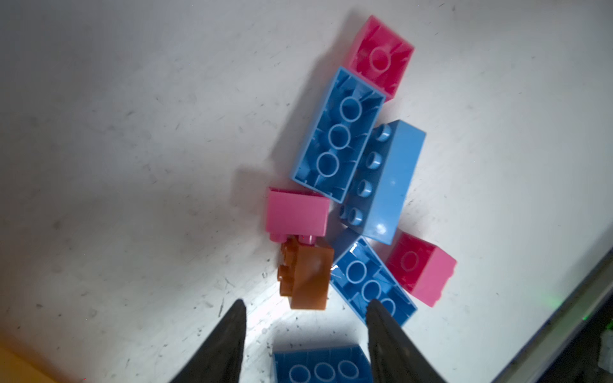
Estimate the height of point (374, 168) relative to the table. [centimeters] About 2.6cm
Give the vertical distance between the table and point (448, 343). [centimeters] About 0.0cm
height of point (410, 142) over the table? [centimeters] About 3.1cm
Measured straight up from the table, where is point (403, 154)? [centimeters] About 3.1cm
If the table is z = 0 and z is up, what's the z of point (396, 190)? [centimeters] About 3.1cm
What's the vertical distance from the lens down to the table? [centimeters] About 13.7cm
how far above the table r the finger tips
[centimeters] About 4.8cm
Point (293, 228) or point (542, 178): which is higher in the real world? Point (293, 228)
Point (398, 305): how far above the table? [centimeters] About 2.0cm
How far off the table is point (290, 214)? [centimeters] About 3.1cm
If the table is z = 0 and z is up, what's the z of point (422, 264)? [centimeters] About 2.8cm
